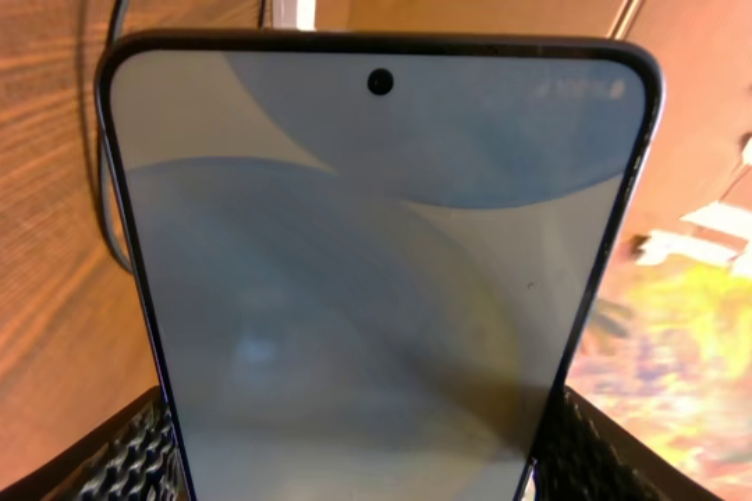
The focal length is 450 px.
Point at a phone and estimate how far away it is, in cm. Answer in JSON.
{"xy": [375, 181], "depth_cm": 6.4}
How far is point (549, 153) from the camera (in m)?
0.062
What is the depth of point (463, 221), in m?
0.067
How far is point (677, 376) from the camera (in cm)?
113.2
